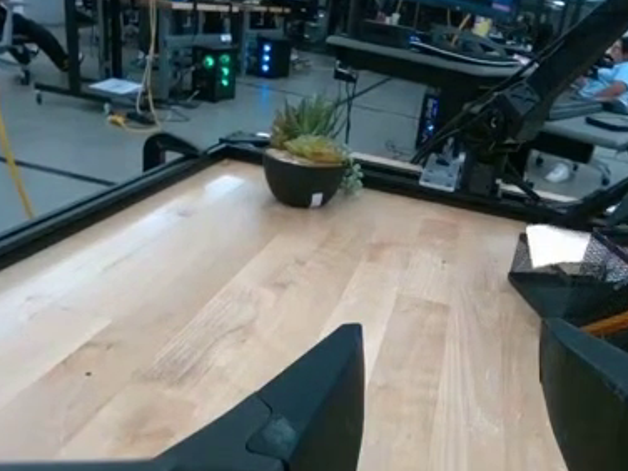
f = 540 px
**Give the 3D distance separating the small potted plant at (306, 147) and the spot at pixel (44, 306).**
0.32 m

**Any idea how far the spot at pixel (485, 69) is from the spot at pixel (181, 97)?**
3.30 m

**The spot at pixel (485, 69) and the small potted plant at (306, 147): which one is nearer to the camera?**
The small potted plant at (306, 147)

